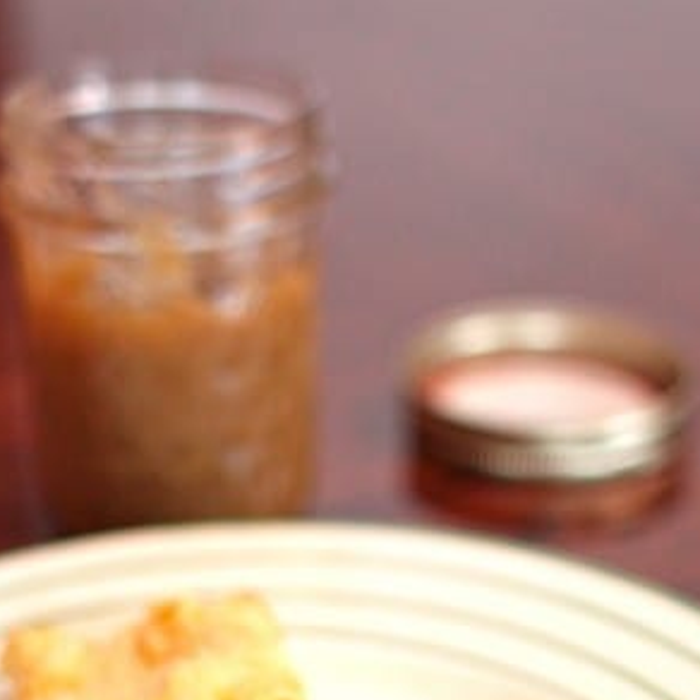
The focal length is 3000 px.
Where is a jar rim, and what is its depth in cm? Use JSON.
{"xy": [161, 125], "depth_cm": 69.7}
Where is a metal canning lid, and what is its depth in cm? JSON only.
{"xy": [547, 394], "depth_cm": 70.3}
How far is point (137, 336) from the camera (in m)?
0.63
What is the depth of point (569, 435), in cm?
67.3
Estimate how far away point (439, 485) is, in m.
0.68
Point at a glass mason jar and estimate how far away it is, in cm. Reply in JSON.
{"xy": [166, 293], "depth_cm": 63.4}
